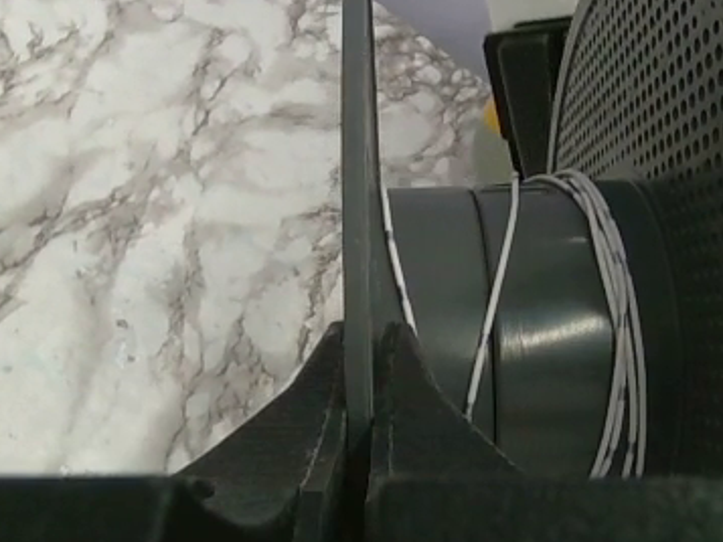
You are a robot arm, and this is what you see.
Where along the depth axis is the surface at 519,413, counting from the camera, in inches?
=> I'd estimate 6.1 inches.
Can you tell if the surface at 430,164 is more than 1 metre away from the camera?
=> No
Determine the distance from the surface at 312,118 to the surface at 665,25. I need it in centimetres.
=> About 55.6 centimetres apart.
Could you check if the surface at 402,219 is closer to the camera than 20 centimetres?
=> Yes
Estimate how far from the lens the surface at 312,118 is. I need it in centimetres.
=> It's roughly 70.6 centimetres from the lens.
